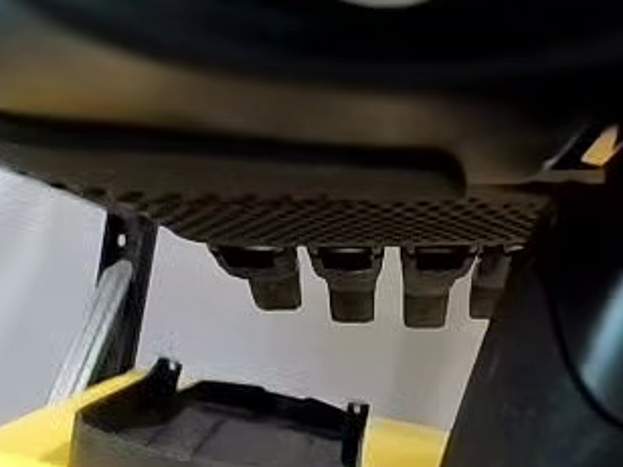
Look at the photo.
> The spot at (290, 284) — depth? Use a full sentence.
Relative to the camera, the spot at (290, 284) sits at a depth of 14 cm.
> I want the one farther from the camera, the spot at (342, 229) or the spot at (530, 354). Use a full sentence.
Between the spot at (530, 354) and the spot at (342, 229), the one that lies farther from the camera is the spot at (342, 229).
> More than 10 cm between the camera and the spot at (249, 126)?
nope
> What is the distance between the camera and the spot at (462, 128)? Use a full sentence.
The z-distance from the camera to the spot at (462, 128) is 6 cm.
